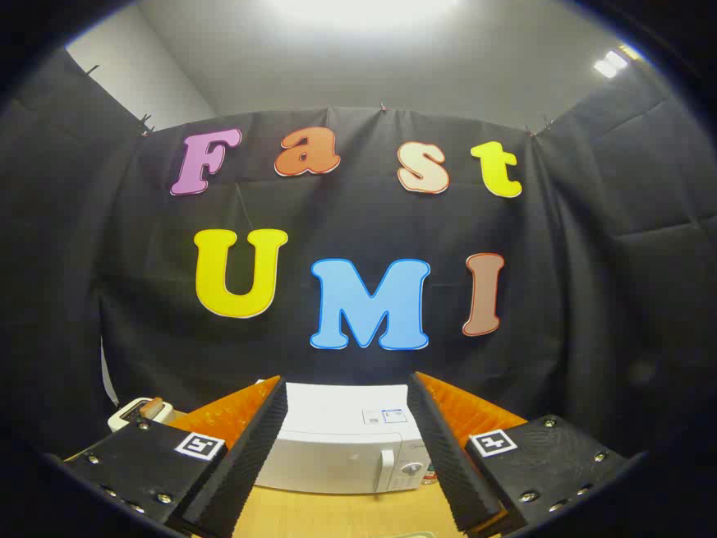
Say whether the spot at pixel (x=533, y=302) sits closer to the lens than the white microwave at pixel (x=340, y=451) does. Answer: No
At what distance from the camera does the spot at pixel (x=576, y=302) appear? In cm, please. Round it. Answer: About 72 centimetres
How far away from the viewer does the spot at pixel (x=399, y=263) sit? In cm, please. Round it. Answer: About 78 centimetres
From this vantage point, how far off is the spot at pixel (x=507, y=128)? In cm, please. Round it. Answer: About 92 centimetres
